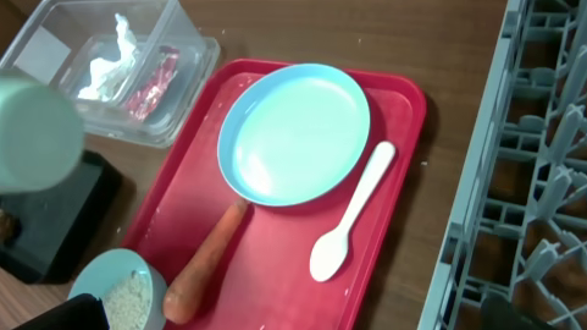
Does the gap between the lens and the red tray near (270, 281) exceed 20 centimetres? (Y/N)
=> Y
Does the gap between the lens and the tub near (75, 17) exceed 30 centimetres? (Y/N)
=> Y
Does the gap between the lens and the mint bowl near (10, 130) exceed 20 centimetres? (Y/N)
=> Y
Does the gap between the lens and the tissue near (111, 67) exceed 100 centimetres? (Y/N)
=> N
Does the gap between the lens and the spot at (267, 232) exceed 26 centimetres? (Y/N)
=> Y
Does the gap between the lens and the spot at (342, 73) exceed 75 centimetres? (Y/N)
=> N
